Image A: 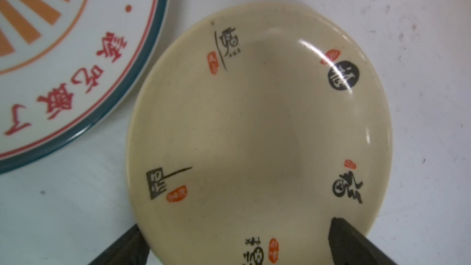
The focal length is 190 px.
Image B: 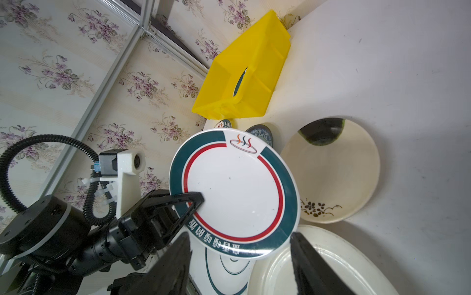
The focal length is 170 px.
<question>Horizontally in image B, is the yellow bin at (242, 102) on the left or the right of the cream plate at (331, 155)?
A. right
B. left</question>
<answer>B</answer>
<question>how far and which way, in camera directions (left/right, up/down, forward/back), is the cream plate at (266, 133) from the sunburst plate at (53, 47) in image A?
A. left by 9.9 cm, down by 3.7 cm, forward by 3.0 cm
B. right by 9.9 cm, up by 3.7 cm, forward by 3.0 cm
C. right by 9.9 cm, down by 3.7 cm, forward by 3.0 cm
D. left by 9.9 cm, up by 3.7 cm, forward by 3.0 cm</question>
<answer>C</answer>
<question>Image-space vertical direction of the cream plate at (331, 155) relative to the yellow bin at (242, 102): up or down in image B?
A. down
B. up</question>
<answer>A</answer>
